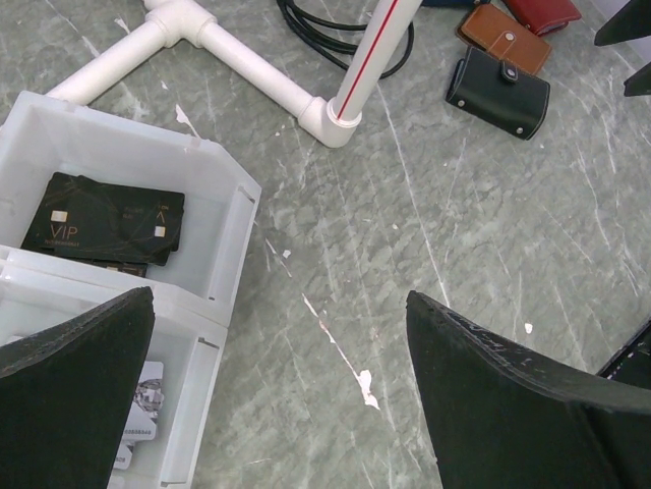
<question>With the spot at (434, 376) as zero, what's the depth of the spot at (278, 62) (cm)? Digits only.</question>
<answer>33.7</answer>
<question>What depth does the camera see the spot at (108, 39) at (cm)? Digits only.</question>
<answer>40.9</answer>
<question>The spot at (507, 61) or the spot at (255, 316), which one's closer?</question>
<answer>spot at (255, 316)</answer>
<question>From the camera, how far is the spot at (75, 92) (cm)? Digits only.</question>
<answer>35.8</answer>
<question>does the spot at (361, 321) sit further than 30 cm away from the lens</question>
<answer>yes</answer>
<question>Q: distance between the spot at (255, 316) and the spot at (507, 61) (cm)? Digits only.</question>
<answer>40.1</answer>
